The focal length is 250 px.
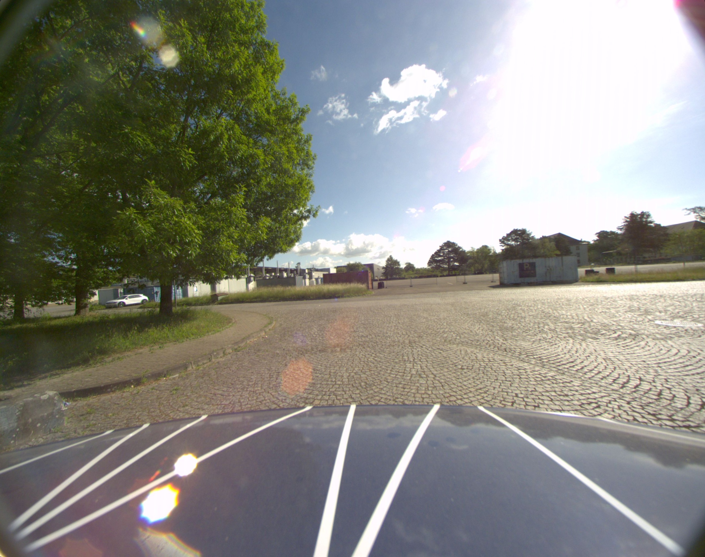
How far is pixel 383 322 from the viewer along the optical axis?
9466mm

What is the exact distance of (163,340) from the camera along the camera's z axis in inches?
270

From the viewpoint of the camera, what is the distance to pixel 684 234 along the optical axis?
77590 mm

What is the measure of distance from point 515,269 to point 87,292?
117ft

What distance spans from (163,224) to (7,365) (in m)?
4.38

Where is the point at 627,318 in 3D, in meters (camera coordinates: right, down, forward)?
(8.31, 1.14, 7.51)

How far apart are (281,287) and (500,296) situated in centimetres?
2404

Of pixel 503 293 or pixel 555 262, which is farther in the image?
pixel 555 262

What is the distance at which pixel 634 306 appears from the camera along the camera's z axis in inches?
374

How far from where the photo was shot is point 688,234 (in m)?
77.8

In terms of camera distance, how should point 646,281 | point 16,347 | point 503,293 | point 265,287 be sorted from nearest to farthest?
1. point 16,347
2. point 503,293
3. point 646,281
4. point 265,287

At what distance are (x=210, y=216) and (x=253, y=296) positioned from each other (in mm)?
22534

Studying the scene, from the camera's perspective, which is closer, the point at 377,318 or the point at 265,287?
the point at 377,318

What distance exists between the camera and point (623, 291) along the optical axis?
14.6 metres

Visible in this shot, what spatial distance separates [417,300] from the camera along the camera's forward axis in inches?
657

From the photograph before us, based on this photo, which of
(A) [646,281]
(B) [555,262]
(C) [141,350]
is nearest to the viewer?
(C) [141,350]

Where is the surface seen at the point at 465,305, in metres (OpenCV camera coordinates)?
(5.72, 1.26, 12.69)

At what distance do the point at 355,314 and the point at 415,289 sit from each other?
1906 cm

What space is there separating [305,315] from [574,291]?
57.2ft

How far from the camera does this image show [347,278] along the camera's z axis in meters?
32.1

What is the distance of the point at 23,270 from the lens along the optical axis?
1011 cm

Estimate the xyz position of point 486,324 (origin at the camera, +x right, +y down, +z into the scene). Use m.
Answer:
(4.29, 1.40, 8.01)
